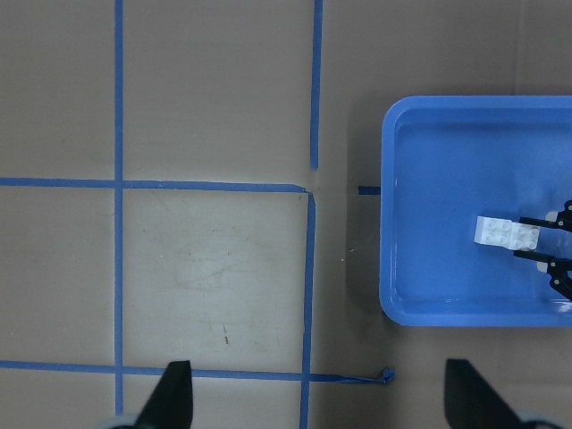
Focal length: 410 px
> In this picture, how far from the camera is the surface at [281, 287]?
Approx. 51.9 cm.
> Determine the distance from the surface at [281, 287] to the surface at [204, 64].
Approx. 28.9 cm.
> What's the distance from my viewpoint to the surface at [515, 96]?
Approx. 46.0 cm.
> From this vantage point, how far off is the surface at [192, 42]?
Approx. 50.0 cm.
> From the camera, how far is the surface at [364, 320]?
Approx. 51.9 cm.
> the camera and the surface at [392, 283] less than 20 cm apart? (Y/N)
N.
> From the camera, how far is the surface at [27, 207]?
Approx. 52.1 cm.
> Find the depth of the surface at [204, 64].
Approx. 50.1 cm.
